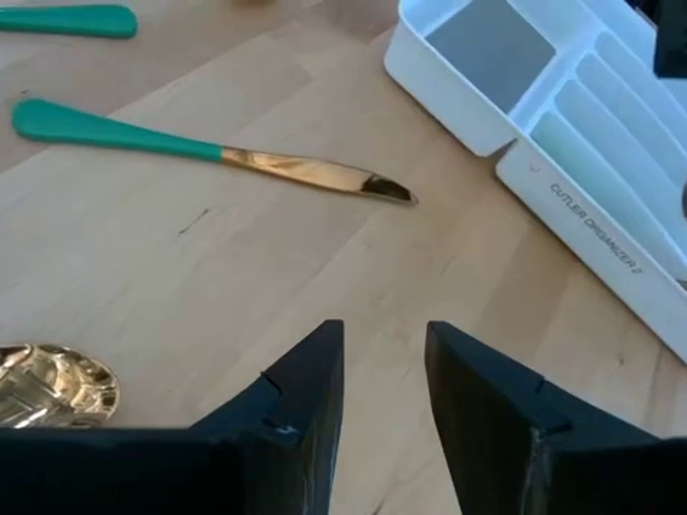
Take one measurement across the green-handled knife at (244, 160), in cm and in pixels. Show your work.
True size ~ 22.6 cm
Edge pixels: (14, 115), (412, 194)
Apparent size = sqrt((412 - 14)**2 + (194 - 115)**2) = 406 px
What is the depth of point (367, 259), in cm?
27.6
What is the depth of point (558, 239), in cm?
35.8
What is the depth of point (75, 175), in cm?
22.6
